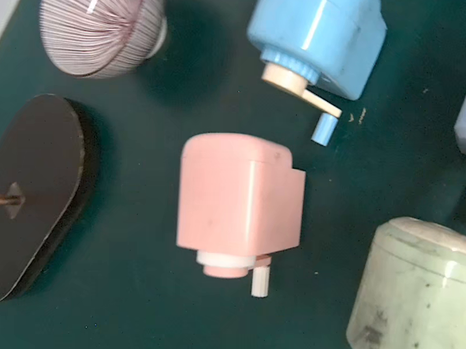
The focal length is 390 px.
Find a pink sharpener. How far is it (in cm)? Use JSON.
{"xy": [242, 187], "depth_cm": 20.8}
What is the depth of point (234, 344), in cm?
29.1
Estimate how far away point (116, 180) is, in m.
0.351
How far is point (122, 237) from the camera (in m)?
0.344
